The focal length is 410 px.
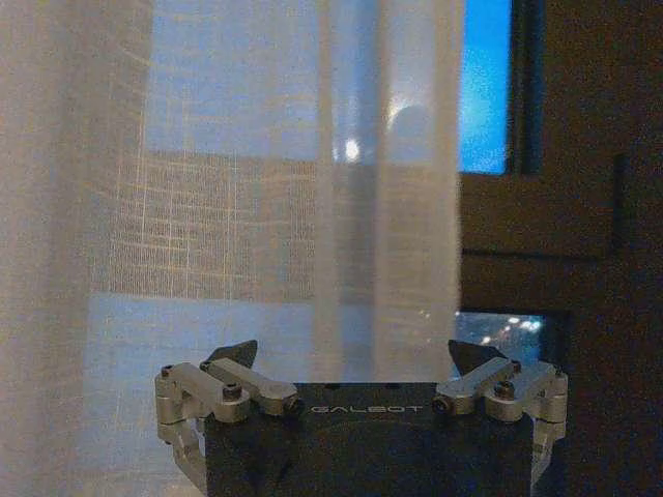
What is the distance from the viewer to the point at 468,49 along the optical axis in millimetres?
362

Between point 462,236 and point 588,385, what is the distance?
6.81 inches

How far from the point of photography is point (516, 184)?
34.7cm

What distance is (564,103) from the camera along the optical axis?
35.2 centimetres

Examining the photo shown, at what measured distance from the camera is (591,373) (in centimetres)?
35.6

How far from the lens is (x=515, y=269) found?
351mm

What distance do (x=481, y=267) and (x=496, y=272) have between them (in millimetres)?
15

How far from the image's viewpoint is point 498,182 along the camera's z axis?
1.135 feet

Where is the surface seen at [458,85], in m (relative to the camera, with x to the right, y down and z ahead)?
(0.108, -0.146, 0.350)

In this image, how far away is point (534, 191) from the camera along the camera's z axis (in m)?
0.349

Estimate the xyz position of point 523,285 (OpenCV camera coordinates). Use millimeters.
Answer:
(164, 26, 352)

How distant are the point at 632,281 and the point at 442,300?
0.576 feet

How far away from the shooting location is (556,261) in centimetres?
35.4
